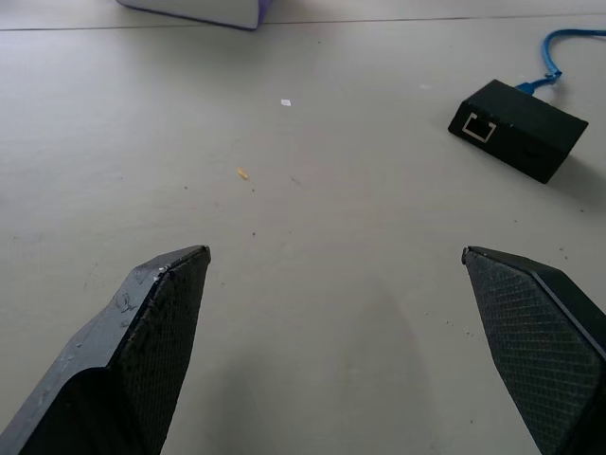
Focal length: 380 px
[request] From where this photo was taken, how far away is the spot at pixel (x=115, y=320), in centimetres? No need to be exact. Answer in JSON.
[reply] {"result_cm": 6}
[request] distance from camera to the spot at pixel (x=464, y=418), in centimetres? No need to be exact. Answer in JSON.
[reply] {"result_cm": 10}
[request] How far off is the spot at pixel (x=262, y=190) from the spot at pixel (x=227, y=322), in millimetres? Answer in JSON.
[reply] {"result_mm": 61}
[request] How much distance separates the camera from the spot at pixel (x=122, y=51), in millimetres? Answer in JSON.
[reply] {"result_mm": 211}
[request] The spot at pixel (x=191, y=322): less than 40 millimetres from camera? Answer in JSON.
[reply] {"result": false}
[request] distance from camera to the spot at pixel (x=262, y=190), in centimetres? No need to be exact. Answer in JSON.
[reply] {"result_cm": 15}
